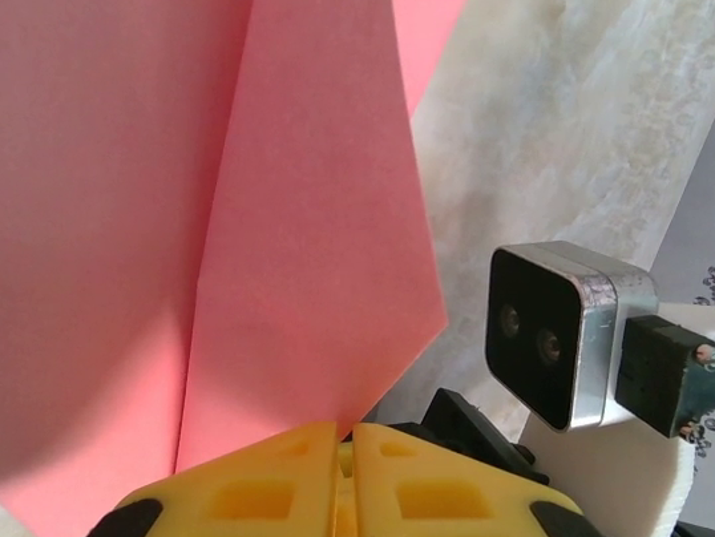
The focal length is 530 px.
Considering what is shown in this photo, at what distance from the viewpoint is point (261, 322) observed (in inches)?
3.82

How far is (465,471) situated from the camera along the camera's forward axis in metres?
0.072

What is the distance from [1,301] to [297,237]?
0.046 meters

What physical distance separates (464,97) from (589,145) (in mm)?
122

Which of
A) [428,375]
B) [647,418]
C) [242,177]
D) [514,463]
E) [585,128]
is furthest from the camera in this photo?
[585,128]

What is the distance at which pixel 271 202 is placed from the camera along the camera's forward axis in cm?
9.0

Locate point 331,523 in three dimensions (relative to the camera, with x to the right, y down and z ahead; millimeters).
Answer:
(-3, 31, 64)

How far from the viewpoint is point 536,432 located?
0.504ft

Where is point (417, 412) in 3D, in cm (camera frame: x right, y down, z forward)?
(2.4, 5.8, 21.3)

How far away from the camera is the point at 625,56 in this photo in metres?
0.235

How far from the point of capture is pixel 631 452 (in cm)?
12.8

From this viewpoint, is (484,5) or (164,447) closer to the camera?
(164,447)

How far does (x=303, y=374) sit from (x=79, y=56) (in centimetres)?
6.3

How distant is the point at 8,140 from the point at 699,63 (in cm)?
40.4

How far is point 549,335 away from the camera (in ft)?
0.412

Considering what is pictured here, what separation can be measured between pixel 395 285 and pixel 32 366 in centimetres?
6.1

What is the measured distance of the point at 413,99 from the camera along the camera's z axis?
0.433 ft

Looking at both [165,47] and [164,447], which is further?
[164,447]

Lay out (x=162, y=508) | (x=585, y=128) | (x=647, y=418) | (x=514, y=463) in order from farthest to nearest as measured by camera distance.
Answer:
(x=585, y=128) → (x=514, y=463) → (x=647, y=418) → (x=162, y=508)

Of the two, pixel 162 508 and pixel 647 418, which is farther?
pixel 647 418

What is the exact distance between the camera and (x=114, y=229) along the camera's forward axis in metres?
0.084

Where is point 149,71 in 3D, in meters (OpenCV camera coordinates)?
(-0.032, -0.030, 0.078)
